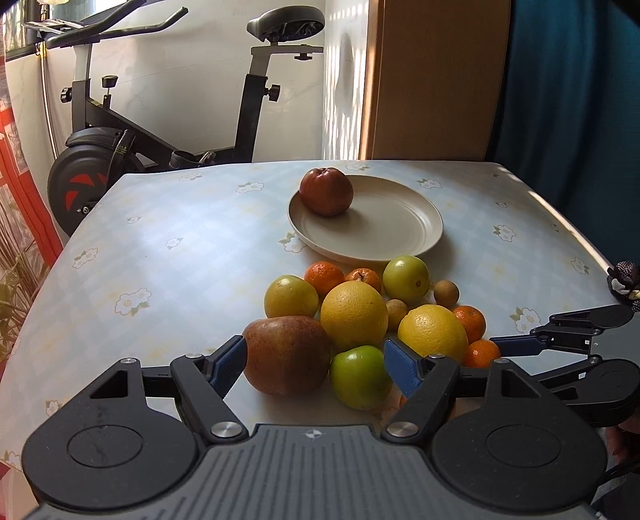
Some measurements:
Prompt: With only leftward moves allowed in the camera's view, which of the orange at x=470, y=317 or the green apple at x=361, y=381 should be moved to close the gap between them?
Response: The orange.

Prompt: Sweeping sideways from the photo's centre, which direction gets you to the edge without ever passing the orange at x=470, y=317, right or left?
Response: Left.

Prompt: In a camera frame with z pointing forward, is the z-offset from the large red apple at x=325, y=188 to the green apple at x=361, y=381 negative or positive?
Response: Negative.

